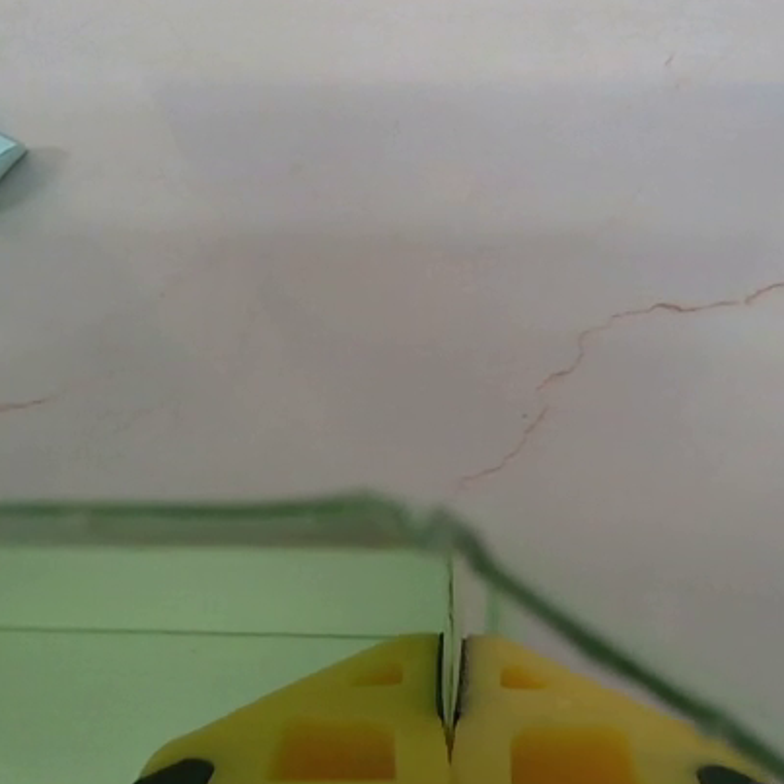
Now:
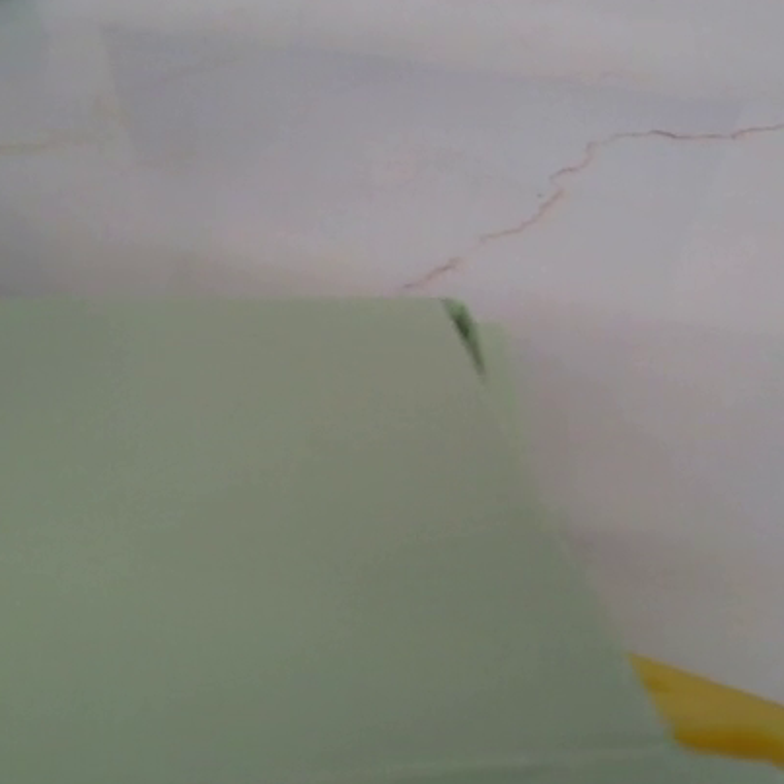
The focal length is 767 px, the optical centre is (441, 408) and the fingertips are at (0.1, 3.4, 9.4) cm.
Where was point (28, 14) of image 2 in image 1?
[45, 220]
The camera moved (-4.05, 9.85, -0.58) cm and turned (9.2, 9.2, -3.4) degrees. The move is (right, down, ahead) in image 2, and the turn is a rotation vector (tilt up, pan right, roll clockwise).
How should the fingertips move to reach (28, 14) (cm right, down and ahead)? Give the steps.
Same point in image 1: (45, 220)
Lens distortion: small
Corrected for the turn = (45, 220) rotated by (-9.2, -9.2, 3.4) degrees = (-102, 306)
Shift in y = 306 - 14 = 292 px
Pixels from centre = 306 - 408 = -102 px
Depth = (focal length · move down - pixels from centre · move ahead) / shift = (767 · 9.85 - (-102) · (-0.58)) / 292 = (7554.95 - 59.16) / 292 = 7495.79 / 292 = 25.7 cm
Right of the camera ≈ -14.0 cm
Down from the camera ≈ -13.4 cm
Offset = (right, down, depth) - fingertips = (-14.0, -13.4, 25.7) - (0.1, 3.4, 9.4) = (-14.1, -16.8, 16.3) cm
Between the fingers? no
